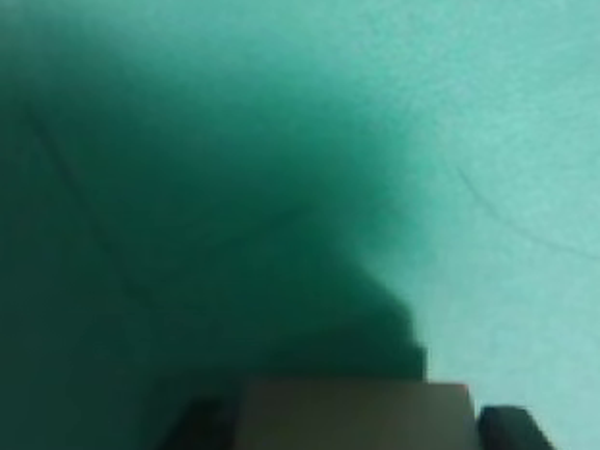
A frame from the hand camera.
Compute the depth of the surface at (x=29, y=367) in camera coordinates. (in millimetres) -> 129
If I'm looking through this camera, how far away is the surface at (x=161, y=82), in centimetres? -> 12.4
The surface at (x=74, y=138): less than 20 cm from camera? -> yep
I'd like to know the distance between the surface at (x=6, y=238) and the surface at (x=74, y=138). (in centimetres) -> 1.6
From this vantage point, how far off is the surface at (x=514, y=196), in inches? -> 5.2
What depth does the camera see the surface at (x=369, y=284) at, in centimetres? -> 13.3
